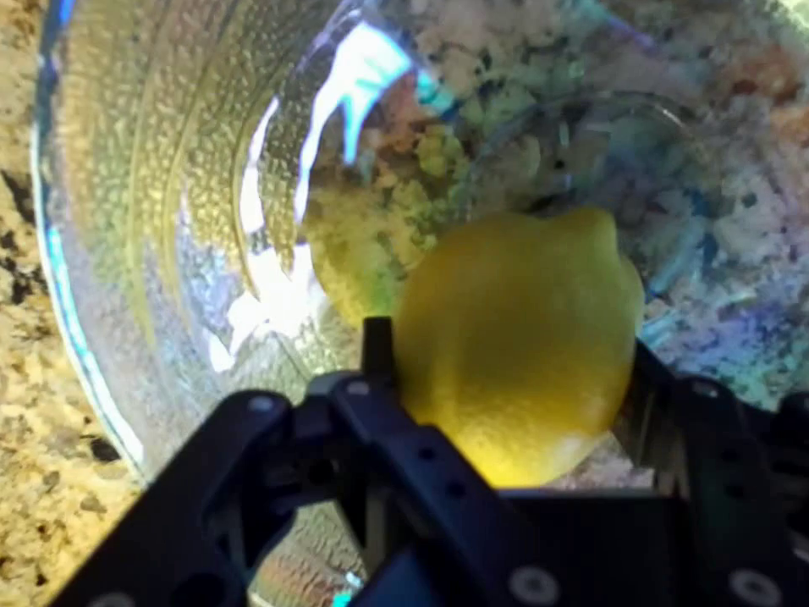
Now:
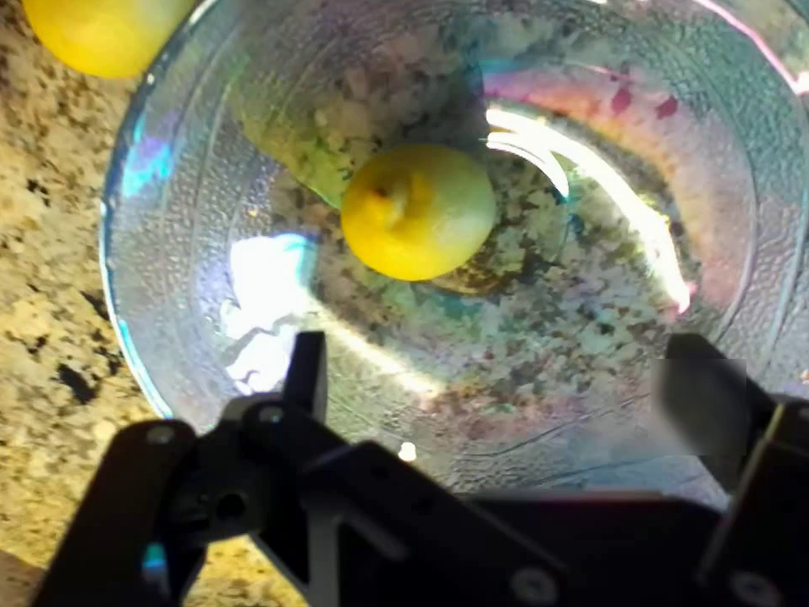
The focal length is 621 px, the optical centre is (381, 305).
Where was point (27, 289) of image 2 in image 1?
out of view
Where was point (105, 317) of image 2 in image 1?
[27, 217]
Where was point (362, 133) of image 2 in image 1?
[469, 40]
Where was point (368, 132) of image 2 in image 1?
[478, 41]
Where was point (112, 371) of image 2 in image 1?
[15, 297]
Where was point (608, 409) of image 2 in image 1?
hidden
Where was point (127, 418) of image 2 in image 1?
[18, 369]
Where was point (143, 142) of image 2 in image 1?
out of view
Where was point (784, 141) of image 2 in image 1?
out of view
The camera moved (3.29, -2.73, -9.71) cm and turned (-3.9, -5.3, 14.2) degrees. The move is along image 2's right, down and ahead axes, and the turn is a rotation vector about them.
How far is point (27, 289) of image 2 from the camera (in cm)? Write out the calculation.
Same point in image 1: out of view, so can't triangulate
Depth ≈ 36.0 cm
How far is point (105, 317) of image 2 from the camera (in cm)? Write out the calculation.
Same point in image 1: (27, 217)
Lens distortion: small
With the camera's turn undone = (27, 217) rotated by (3.9, 5.3, -14.2) degrees = (82, 259)
Disparity in y = 259 − 317 = -58 px
Pixels from centre = 259 − 305 = -46 px
Depth = (focal length × move down − pixels from centre × move ahead) ÷ disparity = (621 × (-2.73) − (-46) × (-9.71)) ÷ (-58) = (-1695.33 − 446.66) ÷ (-58) = -2141.99 ÷ (-58) = 36.9 cm
